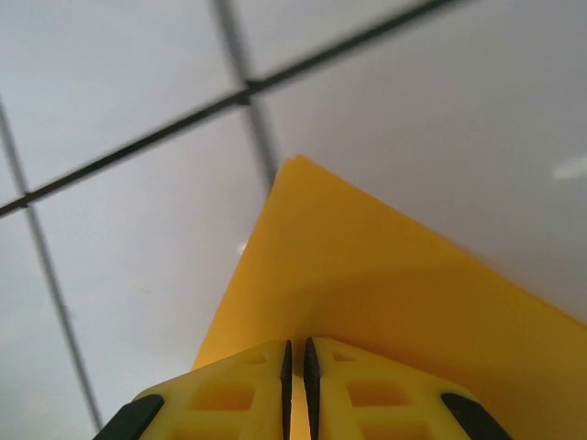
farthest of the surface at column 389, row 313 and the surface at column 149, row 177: The surface at column 149, row 177.
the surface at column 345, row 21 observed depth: 0.078 m.
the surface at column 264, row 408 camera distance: 0.060 m.
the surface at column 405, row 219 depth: 0.079 m.
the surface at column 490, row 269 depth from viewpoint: 0.074 m.
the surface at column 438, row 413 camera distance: 0.058 m.
